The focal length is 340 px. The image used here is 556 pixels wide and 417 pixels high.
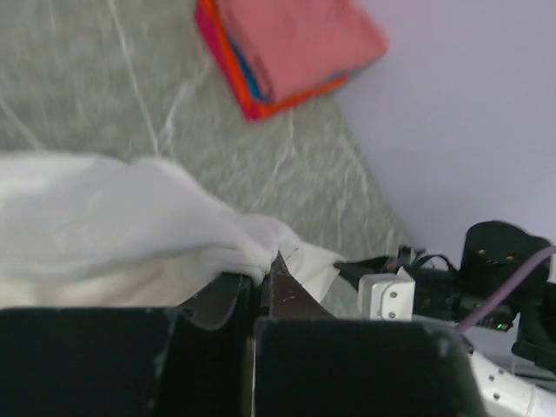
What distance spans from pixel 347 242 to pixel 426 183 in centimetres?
22.2

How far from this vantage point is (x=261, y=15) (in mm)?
487

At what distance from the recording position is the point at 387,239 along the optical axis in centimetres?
68.9

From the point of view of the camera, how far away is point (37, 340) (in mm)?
32

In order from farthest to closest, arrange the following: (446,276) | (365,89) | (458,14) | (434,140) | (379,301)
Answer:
(365,89)
(434,140)
(458,14)
(446,276)
(379,301)

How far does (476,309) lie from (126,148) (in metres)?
0.429

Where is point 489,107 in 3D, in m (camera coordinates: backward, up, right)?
(-0.556, 0.171, 0.352)

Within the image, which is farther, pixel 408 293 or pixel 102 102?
pixel 102 102

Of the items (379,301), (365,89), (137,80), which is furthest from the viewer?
(365,89)

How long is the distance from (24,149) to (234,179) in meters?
0.252

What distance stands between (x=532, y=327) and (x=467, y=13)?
0.465 metres

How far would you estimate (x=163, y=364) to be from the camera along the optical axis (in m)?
0.035

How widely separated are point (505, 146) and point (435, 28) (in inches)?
9.00

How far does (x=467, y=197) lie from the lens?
64.5 centimetres

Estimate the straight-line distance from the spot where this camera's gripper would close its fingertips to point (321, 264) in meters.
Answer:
0.328

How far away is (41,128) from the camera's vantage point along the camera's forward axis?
366 mm

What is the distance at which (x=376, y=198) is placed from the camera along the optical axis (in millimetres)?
701

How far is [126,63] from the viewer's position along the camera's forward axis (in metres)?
0.444

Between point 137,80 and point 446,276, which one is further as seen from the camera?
point 137,80

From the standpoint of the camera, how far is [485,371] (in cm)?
42.8

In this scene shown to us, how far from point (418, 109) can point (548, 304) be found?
41.6 centimetres

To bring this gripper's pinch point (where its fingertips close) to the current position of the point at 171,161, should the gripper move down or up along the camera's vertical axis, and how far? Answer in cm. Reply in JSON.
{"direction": "up", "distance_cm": 8.3}

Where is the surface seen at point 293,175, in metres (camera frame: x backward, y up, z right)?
(-0.575, 0.060, 0.028)

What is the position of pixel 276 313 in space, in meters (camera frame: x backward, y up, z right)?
(-0.076, -0.023, 0.000)

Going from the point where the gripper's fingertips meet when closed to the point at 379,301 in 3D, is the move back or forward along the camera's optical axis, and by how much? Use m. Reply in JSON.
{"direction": "forward", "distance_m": 0.162}

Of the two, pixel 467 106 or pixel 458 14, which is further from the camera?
pixel 467 106

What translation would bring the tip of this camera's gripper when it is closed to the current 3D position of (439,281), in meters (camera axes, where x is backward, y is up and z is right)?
(-0.215, -0.059, 0.181)
